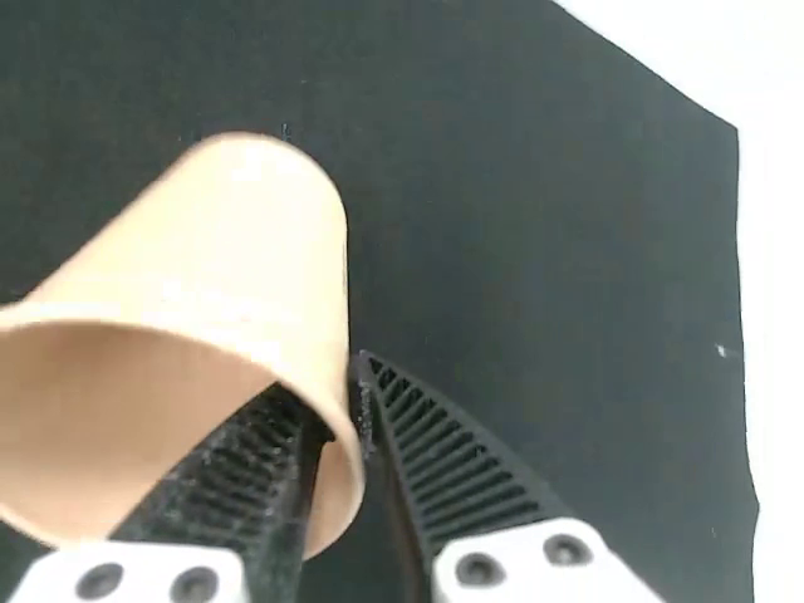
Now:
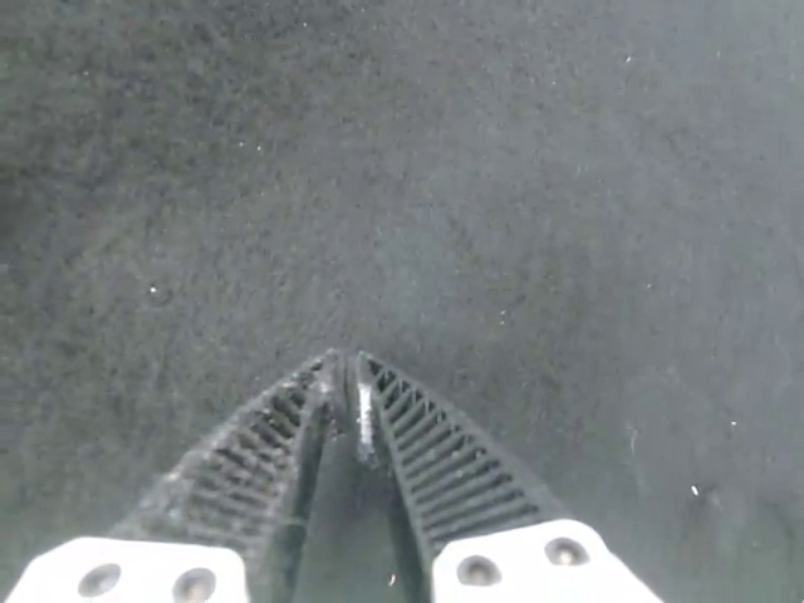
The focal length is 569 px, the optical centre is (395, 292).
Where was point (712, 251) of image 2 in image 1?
hidden
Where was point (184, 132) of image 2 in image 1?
out of view
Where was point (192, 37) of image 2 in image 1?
out of view
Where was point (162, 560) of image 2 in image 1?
on the gripper
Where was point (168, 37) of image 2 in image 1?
out of view
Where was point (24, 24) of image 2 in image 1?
out of view
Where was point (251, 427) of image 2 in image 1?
on the gripper
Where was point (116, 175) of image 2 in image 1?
out of view
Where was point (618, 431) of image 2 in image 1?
out of view
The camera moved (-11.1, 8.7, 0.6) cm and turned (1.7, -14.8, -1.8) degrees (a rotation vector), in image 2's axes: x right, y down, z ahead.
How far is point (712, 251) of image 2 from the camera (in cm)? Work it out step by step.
Same point in image 1: hidden, so can't triangulate
Depth by eye ≈ 21.3 cm
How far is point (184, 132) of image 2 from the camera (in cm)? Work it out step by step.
Same point in image 1: out of view, so can't triangulate
Depth by eye ≈ 15.9 cm
